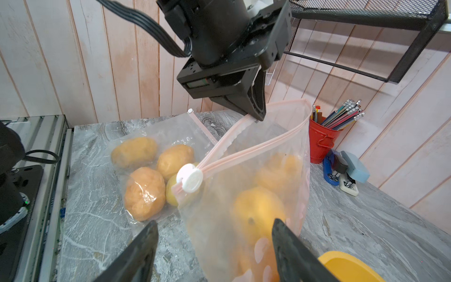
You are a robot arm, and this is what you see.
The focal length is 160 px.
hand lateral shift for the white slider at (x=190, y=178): left 1.8 centimeters
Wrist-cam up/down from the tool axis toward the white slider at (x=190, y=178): up
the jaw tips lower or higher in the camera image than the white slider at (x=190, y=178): lower
